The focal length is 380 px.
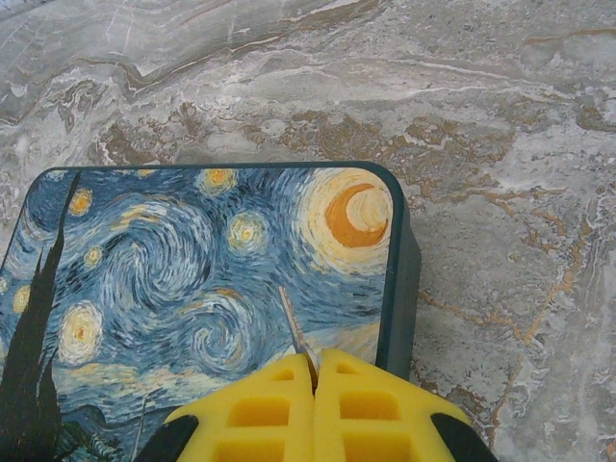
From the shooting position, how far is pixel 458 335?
16.0 cm

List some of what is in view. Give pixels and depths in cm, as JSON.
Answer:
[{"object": "key", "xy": [293, 322], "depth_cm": 11.0}]

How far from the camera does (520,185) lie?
16.8 centimetres

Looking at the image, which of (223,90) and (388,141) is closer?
(388,141)

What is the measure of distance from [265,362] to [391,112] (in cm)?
15.0

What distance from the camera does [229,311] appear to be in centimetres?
11.9

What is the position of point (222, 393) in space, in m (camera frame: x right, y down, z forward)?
(-0.017, 0.031, 0.072)

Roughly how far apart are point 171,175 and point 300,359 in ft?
0.30

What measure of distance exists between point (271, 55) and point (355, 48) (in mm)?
58

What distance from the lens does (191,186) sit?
0.453 feet

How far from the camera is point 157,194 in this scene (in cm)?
14.2

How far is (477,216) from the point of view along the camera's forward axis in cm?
17.1

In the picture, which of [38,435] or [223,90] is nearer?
[38,435]

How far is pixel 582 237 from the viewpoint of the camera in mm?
154

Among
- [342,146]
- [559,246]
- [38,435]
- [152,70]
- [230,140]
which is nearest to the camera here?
[38,435]

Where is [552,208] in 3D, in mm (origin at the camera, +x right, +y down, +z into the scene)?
(105, -10, 161)

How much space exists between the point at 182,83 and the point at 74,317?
0.626ft

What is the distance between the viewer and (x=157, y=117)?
27.0cm
